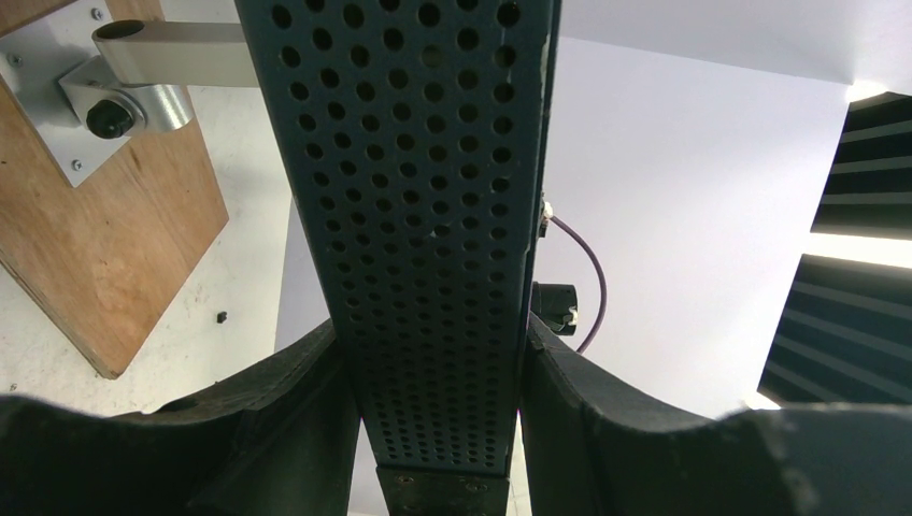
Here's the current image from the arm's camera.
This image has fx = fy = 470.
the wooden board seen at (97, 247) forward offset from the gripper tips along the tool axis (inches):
6.1
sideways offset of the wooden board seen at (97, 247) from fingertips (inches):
left by 10.9
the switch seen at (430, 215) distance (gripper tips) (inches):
2.5
